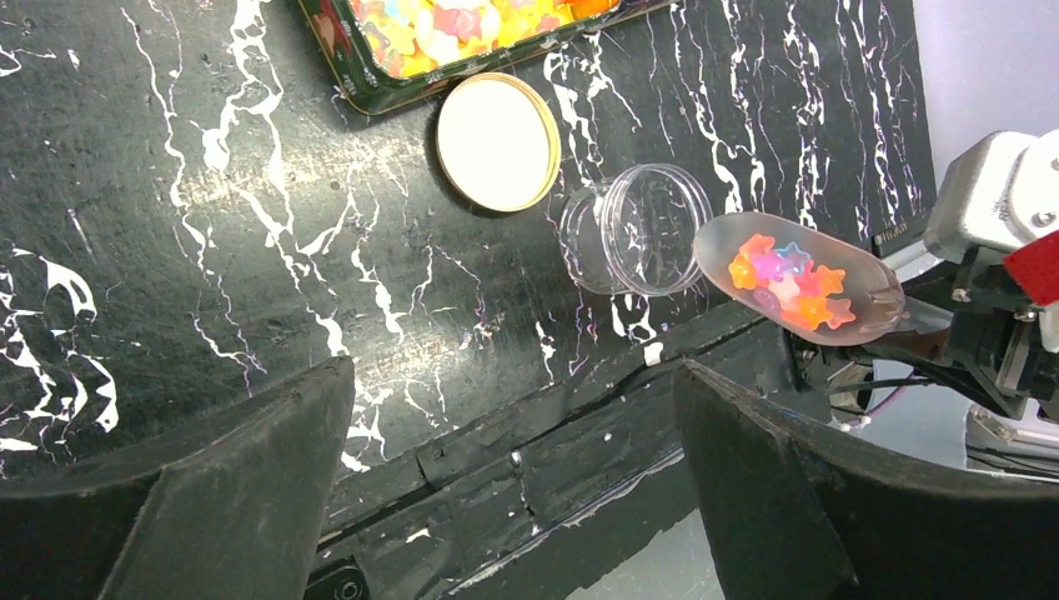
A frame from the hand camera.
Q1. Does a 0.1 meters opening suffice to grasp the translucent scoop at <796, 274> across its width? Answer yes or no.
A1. yes

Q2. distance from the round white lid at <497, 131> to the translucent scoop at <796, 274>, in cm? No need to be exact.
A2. 20 centimeters

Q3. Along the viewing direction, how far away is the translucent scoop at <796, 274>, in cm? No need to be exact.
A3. 31 centimeters

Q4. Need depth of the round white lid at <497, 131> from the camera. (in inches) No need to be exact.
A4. 13 inches

